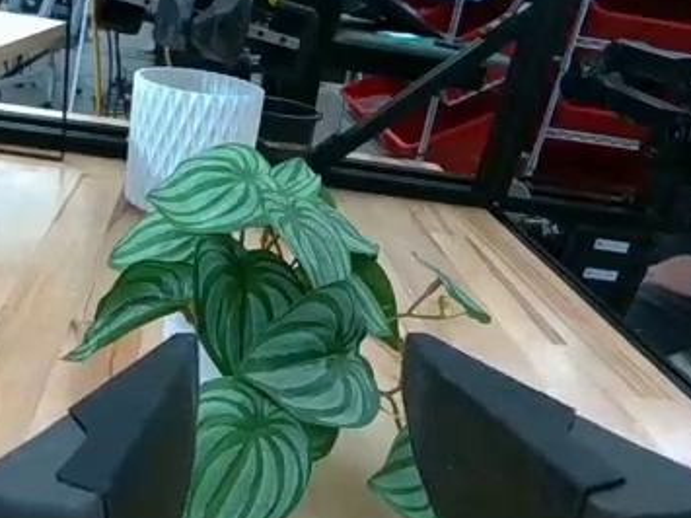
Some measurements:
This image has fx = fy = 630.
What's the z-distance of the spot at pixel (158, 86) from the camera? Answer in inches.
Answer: 22.6 inches.
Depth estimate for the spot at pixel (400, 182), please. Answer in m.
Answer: 0.895 meters.
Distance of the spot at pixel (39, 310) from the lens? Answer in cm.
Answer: 38.0 centimeters.
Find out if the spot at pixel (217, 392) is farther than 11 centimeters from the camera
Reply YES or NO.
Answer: YES.
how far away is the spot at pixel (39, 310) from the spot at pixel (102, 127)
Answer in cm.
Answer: 45.7 centimeters.
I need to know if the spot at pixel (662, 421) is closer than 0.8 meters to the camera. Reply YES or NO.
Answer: YES.
